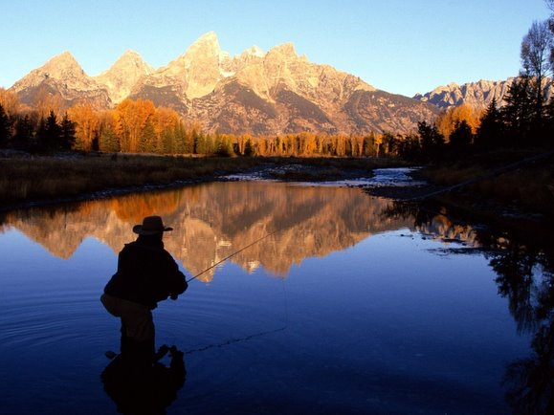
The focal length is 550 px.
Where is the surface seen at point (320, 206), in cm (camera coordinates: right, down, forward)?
(224, -7, 2850)

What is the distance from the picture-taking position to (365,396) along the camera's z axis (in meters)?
5.66

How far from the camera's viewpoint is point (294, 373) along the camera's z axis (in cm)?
624

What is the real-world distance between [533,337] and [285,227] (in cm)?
1256

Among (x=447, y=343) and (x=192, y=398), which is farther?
(x=447, y=343)

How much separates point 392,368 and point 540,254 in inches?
355

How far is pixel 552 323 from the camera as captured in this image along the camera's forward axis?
8.19m

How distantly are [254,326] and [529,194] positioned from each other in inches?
713

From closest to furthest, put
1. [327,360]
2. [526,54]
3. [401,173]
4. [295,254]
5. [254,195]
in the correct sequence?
[327,360] → [295,254] → [254,195] → [526,54] → [401,173]

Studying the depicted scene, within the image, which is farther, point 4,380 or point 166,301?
point 166,301

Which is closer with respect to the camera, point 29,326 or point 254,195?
point 29,326

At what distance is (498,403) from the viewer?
5578 millimetres

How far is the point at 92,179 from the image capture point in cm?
3445

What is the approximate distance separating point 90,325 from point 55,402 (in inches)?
99.1

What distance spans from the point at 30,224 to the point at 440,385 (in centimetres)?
1604

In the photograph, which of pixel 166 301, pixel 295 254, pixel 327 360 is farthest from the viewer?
pixel 295 254

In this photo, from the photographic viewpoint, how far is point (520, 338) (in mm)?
7621

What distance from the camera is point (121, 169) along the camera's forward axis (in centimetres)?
4545

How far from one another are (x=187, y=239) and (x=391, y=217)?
1087 centimetres

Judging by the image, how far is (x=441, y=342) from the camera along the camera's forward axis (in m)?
7.51

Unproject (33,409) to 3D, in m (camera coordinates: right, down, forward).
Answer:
(-2.33, 1.94, 5.19)

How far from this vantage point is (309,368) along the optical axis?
21.0ft

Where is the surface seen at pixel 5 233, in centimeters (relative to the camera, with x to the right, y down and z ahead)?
(-819, 79, 1628)
